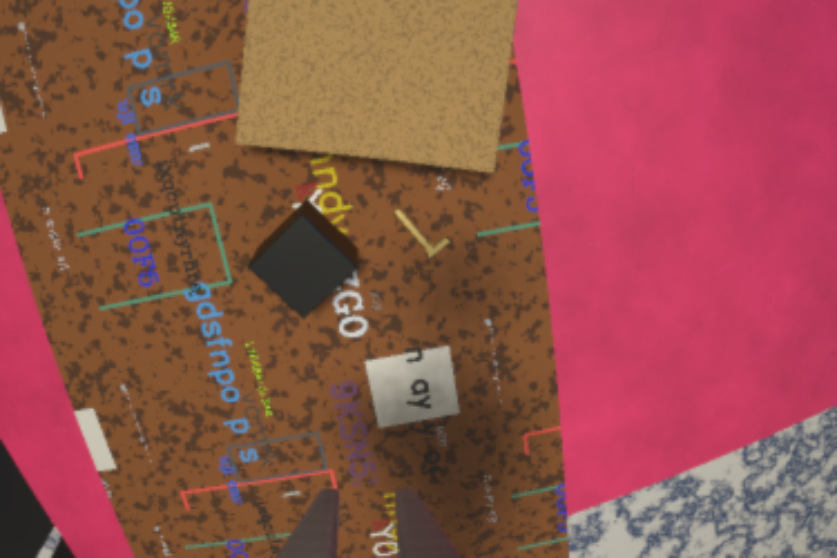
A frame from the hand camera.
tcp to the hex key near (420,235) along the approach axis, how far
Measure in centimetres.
27.3
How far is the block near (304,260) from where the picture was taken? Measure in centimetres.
37.7
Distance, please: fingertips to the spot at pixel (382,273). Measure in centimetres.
28.0
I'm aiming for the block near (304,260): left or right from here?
left
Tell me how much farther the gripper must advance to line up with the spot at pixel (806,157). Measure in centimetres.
28.2
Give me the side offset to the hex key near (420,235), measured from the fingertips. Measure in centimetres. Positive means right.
3.2
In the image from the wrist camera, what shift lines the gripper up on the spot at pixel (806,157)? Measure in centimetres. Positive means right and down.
28.6, -4.5
